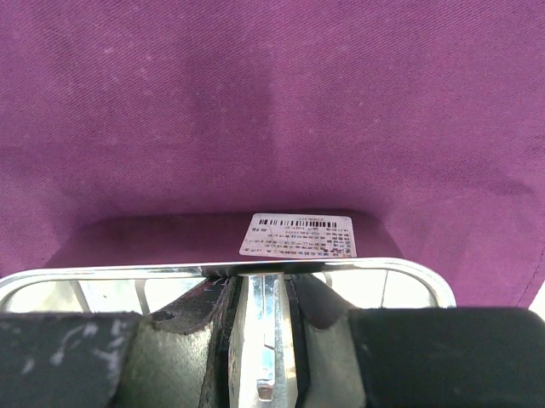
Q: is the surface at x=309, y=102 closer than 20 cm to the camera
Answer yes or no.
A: Yes
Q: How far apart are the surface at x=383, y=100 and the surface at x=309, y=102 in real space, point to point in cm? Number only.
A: 2.7
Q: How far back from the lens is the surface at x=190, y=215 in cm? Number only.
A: 13.9
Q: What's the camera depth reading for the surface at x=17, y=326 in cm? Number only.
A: 3.3
